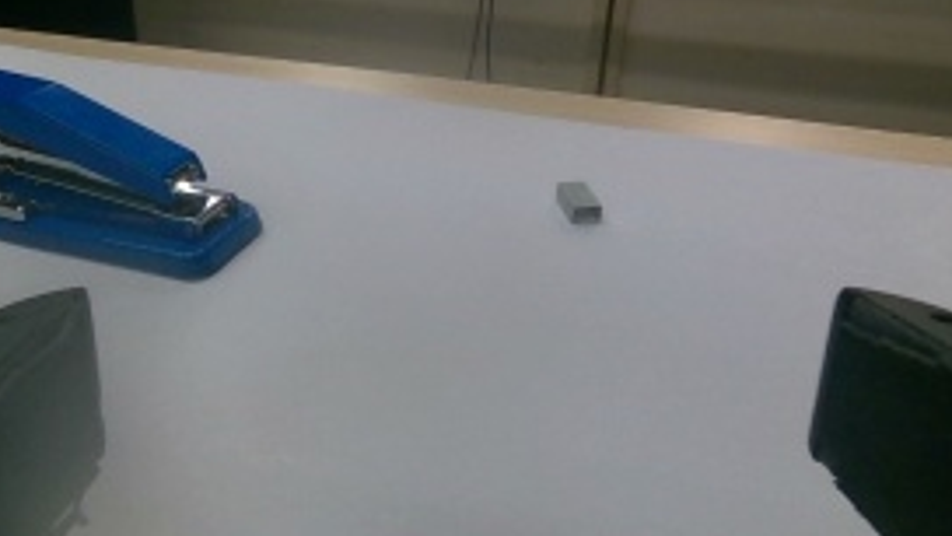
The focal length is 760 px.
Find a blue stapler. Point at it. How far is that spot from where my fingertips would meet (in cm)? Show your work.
Where the fingertips would meet: pixel (444, 309), depth ≈ 11.2 cm
Blue stapler: pixel (89, 187), depth ≈ 31.0 cm
Forward = object depth - fingertip depth = 31.0 - 11.2 = 19.8 cm
Right of the fingertips ≈ -12.9 cm
Down from the fingertips ≈ -3.8 cm
Straight-line distance = √(forward² + right² + down²) = √(19.8² + (-12.9)² + (-3.8)²) = 23.9 cm
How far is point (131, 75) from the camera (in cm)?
49.9
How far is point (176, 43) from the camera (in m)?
1.723
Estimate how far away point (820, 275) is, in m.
0.283
